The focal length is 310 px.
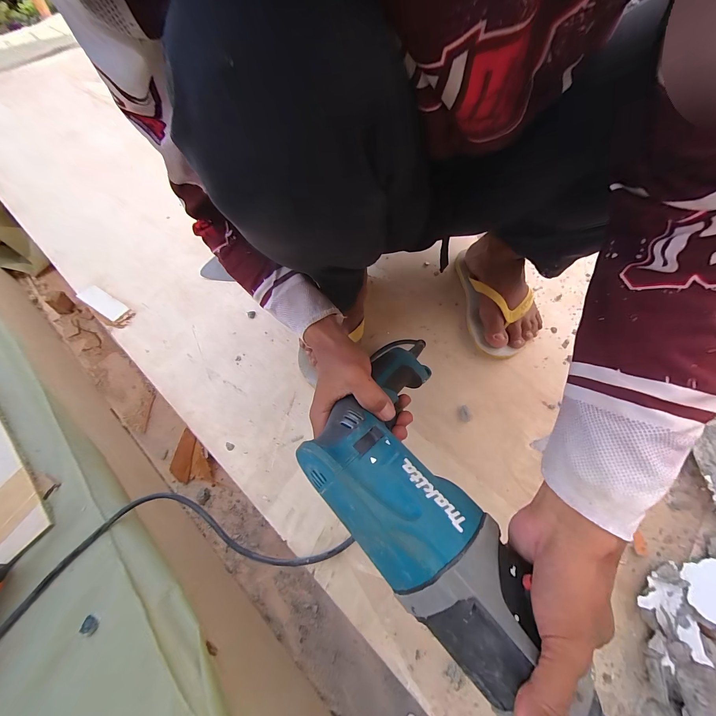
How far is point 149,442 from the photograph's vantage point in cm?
68.4

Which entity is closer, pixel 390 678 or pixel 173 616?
pixel 173 616

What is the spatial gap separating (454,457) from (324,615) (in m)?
0.37

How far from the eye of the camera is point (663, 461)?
0.19 m

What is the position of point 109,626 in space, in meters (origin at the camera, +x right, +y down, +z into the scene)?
(-0.279, 0.301, 0.344)

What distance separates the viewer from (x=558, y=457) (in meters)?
0.23

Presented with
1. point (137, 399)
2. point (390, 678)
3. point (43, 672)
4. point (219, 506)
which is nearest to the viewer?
point (43, 672)

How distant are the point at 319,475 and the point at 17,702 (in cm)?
41.3

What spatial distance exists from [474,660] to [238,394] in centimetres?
41.5

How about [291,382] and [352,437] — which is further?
[291,382]

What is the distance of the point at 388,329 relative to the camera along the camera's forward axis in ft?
1.79

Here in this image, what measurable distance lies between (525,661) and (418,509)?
108mm

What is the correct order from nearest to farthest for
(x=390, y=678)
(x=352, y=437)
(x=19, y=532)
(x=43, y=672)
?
(x=352, y=437) → (x=43, y=672) → (x=19, y=532) → (x=390, y=678)

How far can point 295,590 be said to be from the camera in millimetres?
552

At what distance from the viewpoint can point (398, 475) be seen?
0.803 feet

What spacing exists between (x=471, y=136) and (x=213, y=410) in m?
0.47

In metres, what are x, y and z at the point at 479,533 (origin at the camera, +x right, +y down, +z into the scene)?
(0.095, 0.136, 0.239)

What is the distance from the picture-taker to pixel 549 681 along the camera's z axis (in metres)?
0.18

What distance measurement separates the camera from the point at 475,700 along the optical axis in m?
0.31

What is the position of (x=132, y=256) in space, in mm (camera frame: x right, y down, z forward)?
(-483, -217, 660)

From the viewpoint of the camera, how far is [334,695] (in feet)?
1.57

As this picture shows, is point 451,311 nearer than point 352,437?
No

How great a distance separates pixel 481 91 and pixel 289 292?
0.24 m
